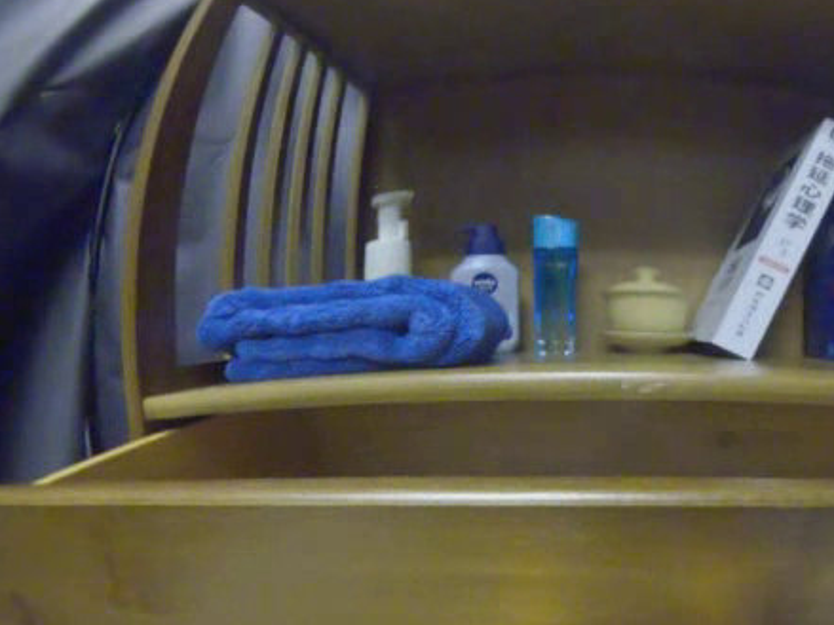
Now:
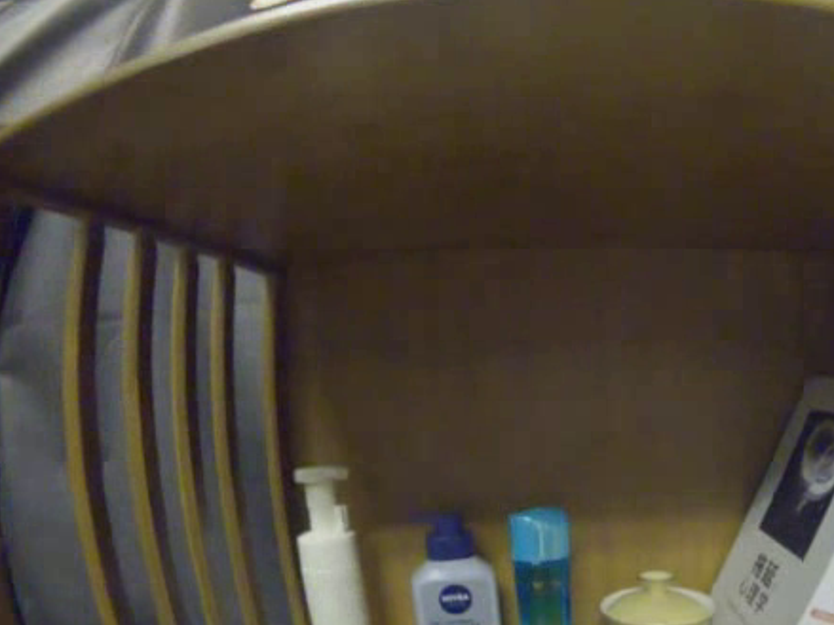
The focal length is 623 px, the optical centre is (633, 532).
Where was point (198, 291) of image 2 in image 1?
[324, 88]
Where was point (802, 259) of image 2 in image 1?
[773, 87]
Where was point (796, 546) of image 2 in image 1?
[754, 238]
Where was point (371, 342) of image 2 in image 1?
[440, 137]
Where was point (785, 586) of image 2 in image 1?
[745, 264]
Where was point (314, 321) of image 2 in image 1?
[396, 126]
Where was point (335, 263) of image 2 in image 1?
[416, 88]
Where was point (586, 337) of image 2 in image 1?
[603, 131]
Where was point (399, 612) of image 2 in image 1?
hidden
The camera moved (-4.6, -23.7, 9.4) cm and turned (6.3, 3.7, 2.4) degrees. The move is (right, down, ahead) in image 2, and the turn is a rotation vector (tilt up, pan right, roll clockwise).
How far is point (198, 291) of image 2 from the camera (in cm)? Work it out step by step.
Match in image 1: (324, 88)
Lens distortion: too large to triangulate
Depth ≈ 29.1 cm
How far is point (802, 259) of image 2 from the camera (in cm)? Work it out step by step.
Match in image 1: (773, 87)
Lens distortion: too large to triangulate
Depth ≈ 46.7 cm
